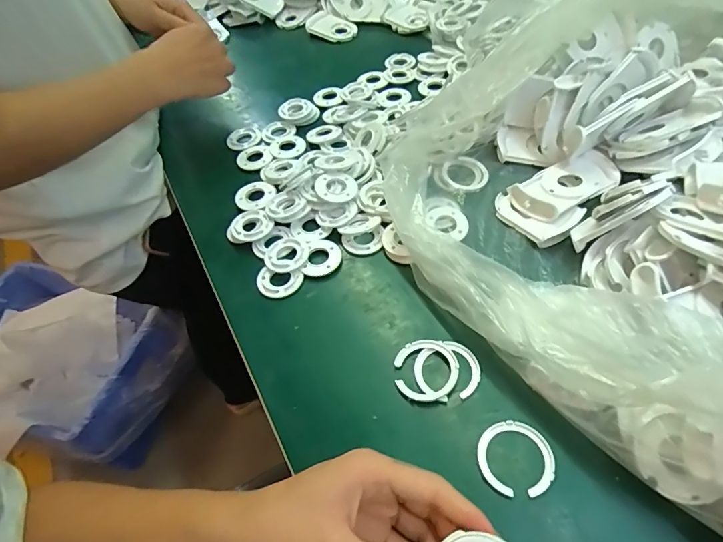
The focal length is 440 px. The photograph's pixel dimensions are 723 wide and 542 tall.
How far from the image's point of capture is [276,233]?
1.530 ft

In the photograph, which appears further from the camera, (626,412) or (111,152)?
(111,152)

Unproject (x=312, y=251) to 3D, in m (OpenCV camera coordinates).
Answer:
(-0.049, -0.019, 0.447)

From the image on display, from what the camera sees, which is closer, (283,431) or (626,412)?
(626,412)

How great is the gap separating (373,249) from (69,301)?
1.127 metres

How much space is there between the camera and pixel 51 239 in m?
0.527

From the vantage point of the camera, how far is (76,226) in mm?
508

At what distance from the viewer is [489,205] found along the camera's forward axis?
0.466m

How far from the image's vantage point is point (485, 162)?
50.2cm

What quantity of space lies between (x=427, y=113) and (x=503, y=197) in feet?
0.466

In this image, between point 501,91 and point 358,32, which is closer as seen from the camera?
point 501,91

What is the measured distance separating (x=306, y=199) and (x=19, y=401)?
3.500 ft

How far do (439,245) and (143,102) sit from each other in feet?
1.044

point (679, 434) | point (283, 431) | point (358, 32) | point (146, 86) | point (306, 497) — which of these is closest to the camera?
point (306, 497)

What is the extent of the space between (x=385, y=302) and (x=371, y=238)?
7.6cm

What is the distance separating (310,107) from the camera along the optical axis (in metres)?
0.591

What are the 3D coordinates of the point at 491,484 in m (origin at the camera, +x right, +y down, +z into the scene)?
(0.090, 0.147, 0.308)

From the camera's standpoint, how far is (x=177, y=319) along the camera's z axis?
125.5cm

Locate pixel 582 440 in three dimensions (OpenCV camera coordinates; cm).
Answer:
(15.8, 12.1, 31.8)

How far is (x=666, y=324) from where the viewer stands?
0.977ft

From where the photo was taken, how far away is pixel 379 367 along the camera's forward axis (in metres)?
0.368

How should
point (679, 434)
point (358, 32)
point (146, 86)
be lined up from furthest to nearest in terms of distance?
1. point (358, 32)
2. point (146, 86)
3. point (679, 434)

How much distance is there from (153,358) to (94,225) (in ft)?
2.417
